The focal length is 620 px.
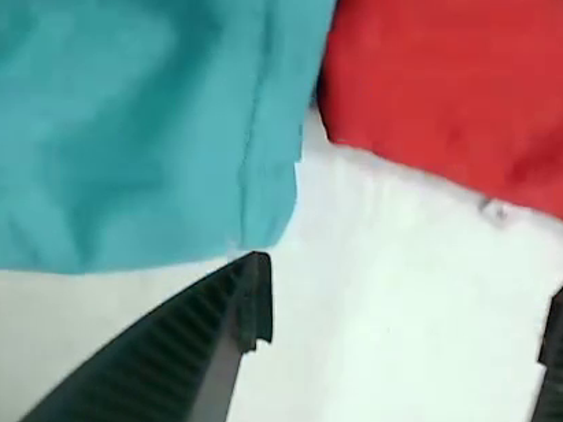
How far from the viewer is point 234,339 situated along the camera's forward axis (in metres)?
0.12

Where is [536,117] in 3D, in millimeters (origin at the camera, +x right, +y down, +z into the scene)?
(89, -33, 213)

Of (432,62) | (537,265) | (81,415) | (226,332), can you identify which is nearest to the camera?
(81,415)

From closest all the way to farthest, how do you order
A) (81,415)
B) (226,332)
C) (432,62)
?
(81,415)
(226,332)
(432,62)

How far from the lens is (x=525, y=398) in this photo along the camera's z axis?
26.5 cm

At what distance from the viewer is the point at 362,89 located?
0.676 feet

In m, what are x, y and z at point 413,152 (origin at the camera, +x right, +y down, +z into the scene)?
(0.047, -0.021, 0.217)

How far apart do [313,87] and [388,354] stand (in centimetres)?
11.7

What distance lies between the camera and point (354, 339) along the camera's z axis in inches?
10.12

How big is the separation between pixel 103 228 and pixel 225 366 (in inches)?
5.53

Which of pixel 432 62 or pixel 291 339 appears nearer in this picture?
pixel 432 62

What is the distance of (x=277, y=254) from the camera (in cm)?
24.6

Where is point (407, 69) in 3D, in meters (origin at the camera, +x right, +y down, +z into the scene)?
(0.042, -0.048, 0.205)

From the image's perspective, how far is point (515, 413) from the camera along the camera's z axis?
0.27 m

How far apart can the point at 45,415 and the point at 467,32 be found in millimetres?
173

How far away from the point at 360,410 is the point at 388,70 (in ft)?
0.48

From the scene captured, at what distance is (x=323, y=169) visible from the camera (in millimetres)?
237

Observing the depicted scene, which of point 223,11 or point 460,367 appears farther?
point 460,367

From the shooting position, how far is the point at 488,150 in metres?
0.22

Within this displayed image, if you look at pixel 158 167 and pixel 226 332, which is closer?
pixel 226 332

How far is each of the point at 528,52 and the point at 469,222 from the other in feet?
0.23

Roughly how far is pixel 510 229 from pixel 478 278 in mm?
24

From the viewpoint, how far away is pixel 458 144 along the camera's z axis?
217 mm
